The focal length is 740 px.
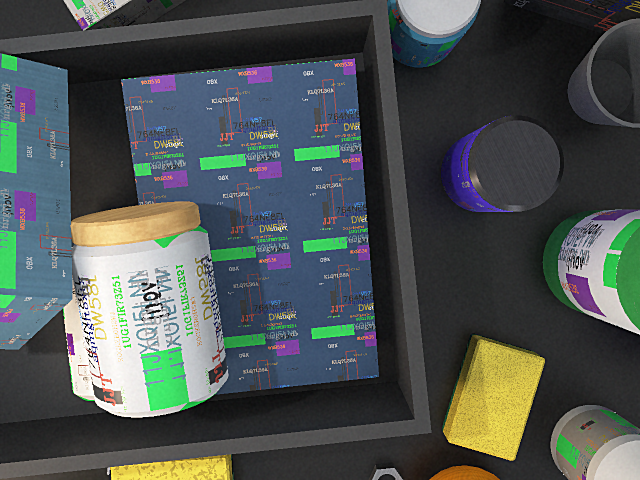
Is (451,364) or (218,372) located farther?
(451,364)

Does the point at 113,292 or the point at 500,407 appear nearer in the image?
the point at 113,292

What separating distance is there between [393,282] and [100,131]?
277mm

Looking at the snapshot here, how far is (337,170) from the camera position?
1.731ft

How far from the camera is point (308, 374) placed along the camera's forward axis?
1.829ft

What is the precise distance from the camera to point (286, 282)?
0.542 m

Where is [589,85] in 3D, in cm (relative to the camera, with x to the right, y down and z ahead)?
(19.9, -11.4, 54.4)

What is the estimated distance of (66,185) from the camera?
0.472 meters

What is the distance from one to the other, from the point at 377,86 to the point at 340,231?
10.7cm

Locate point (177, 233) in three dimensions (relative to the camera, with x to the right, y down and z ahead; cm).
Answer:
(-8.8, -0.4, 45.7)

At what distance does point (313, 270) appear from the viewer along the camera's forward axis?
54.1cm

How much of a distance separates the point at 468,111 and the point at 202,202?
0.801 ft

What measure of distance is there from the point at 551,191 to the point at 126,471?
1.319 ft

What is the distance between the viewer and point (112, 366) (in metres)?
0.456

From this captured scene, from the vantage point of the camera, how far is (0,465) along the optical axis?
0.511 metres

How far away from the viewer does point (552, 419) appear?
0.631 m
